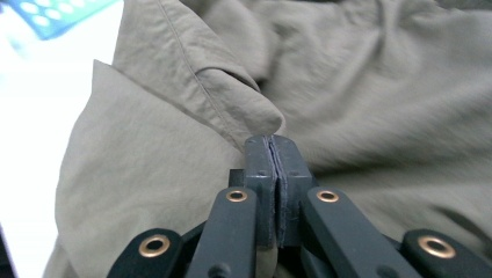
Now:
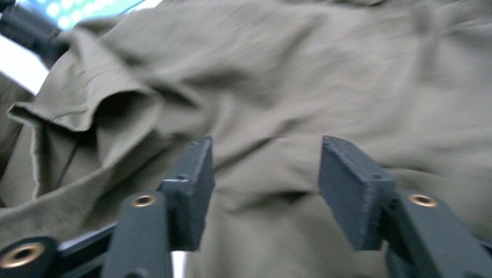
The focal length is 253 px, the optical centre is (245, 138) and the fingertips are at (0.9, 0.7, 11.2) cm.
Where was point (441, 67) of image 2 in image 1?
[386, 59]
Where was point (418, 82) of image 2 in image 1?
[364, 72]
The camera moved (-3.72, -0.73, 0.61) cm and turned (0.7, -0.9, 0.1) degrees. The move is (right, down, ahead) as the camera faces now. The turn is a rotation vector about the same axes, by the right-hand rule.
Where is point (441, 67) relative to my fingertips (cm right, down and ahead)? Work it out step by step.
In image 1: (386, 59)
Lens distortion: small
Without the rotation = (386, 59) rotated by (-0.7, 0.9, -0.1) degrees = (391, 61)
Disparity in x = 391 − 441 = -50 px
Pixels from centre = 391 − 245 = 146 px
Depth = (focal length × move right − pixels from centre × move ahead) / disparity = (253 × (-3.72) − 146 × 0.61) / (-50) = (-941.16 − 89.06) / (-50) = -1030.22 / (-50) = 20.6 cm
Right of the camera ≈ 16.1 cm
Down from the camera ≈ -5.9 cm
Offset = (right, down, depth) − fingertips = (16.1, -5.9, 20.6) − (0.9, 0.7, 11.2) = (15.2, -6.6, 9.4) cm
If I closed now, would that point be between the fingertips? no
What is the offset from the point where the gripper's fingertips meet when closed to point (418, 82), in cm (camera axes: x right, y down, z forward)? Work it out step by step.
In image 1: (364, 72)
Lens distortion: small
Without the rotation = (364, 72) rotated by (-0.7, 0.9, -0.1) degrees = (368, 75)
Disparity in x = 368 − 418 = -50 px
Pixels from centre = 368 − 245 = 123 px
Depth = (focal length × move right − pixels from centre × move ahead) / disparity = (253 × (-3.72) − 123 × 0.61) / (-50) = (-941.16 − 75.03) / (-50) = -1016.19 / (-50) = 20.3 cm
Right of the camera ≈ 14.0 cm
Down from the camera ≈ -4.6 cm
Offset = (right, down, depth) − fingertips = (14.0, -4.6, 20.3) − (0.9, 0.7, 11.2) = (13.1, -5.3, 9.1) cm
If I closed now, would that point be between the fingertips? no
